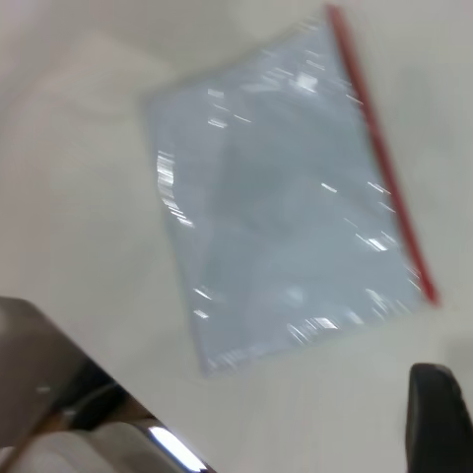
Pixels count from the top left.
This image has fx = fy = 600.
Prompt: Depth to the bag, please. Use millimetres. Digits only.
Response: 598

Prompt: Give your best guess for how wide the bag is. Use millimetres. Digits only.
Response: 233

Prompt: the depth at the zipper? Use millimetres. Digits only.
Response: 576

